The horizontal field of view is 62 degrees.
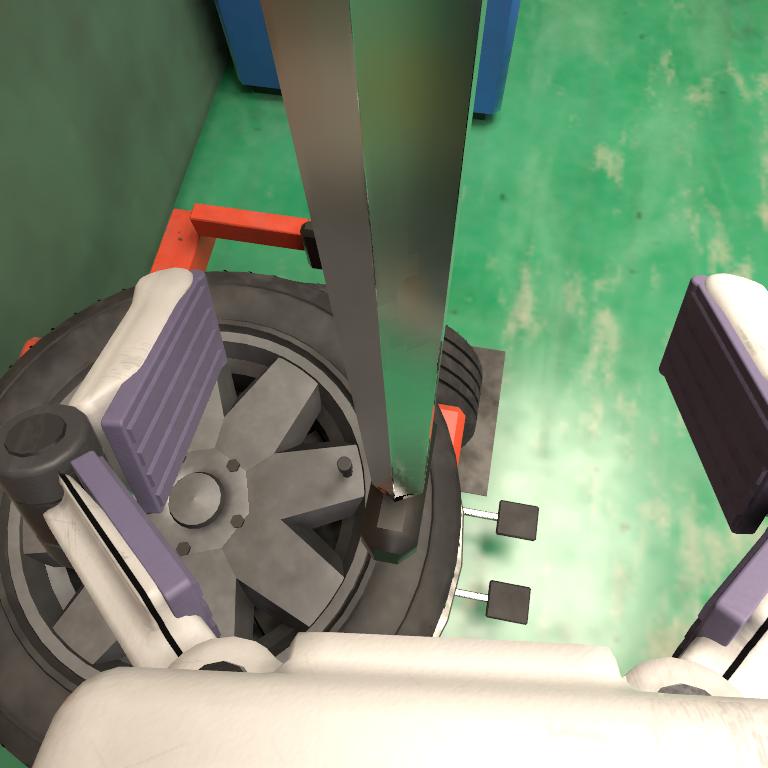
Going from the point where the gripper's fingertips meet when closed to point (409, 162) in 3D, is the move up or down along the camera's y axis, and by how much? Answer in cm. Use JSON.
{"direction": "up", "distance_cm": 2.4}

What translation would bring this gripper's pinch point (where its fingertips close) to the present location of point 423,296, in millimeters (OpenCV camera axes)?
(-2, -7, 18)

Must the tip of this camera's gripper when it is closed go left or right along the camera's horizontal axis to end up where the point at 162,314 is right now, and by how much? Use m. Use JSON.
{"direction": "left", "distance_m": 0.053}

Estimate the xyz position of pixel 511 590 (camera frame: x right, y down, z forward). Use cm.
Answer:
(24.8, 40.2, 123.0)

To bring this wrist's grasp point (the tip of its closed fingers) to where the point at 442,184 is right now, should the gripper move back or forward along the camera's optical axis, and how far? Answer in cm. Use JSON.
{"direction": "back", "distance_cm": 1.9}

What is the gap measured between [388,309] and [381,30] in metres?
0.076

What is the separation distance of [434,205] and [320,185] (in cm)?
2.2

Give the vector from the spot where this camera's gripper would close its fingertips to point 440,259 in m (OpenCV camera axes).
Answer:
(0.001, -0.013, 0.005)

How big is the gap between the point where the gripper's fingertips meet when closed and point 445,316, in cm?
5.1

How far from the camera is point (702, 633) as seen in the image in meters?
0.078

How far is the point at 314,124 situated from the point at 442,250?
0.139ft

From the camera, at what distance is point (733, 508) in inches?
4.17

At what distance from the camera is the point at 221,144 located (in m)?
1.913

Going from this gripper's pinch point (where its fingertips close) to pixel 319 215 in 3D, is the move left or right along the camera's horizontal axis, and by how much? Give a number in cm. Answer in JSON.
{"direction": "left", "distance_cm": 2.6}

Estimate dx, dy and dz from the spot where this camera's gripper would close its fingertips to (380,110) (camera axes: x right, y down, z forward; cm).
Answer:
(-1.3, -2.7, -4.0)

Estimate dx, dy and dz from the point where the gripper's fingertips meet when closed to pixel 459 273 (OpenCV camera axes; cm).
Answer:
(19.4, -28.7, 158.8)

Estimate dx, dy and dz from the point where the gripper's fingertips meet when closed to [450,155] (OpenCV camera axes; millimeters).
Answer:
(0, -25, -26)

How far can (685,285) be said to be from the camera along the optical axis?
168.8 cm

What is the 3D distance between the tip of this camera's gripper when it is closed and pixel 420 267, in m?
0.013

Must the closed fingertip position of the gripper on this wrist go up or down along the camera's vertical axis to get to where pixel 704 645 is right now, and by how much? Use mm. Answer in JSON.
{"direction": "down", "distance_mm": 46}
